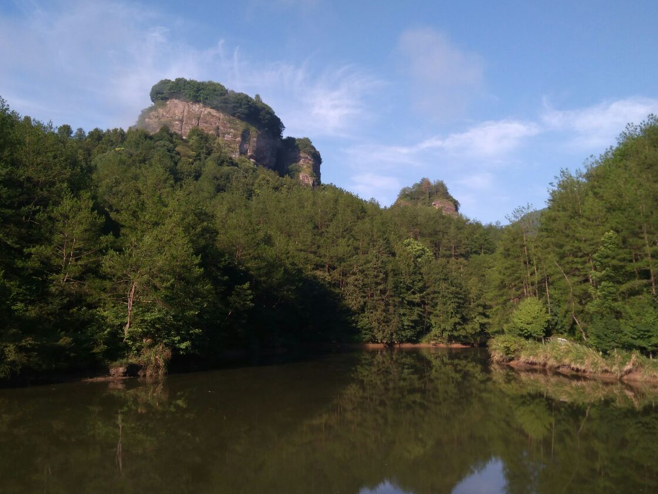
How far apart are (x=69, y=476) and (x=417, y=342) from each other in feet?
170

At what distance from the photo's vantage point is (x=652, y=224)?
27874 millimetres

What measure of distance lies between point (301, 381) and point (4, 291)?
586 inches

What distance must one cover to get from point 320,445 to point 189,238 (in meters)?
21.2

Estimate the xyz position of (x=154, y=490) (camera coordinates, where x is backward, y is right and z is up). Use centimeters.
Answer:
(-1031, -366, -510)

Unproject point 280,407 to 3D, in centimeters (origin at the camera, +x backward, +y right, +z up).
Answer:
(-1933, -192, -634)

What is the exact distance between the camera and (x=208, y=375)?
28945mm

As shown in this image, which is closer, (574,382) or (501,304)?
(574,382)

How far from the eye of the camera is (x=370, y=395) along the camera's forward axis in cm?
2318

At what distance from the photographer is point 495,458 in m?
13.4

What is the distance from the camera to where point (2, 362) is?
20462 mm

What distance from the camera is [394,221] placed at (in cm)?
7728

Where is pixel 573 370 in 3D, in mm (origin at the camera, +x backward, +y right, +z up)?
(-31806, 15848, -8036)

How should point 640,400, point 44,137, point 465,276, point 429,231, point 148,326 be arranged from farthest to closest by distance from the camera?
point 429,231 > point 465,276 > point 44,137 > point 148,326 > point 640,400

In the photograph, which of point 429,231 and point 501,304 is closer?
point 501,304

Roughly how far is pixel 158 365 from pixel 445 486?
790 inches

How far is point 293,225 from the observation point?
62786mm

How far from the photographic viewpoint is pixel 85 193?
93.6 ft

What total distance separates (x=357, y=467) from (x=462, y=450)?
3.50 m

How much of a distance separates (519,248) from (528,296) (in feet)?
13.5

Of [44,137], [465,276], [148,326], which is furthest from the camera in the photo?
[465,276]

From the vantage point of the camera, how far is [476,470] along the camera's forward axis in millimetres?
12361

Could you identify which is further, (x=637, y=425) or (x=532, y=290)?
(x=532, y=290)
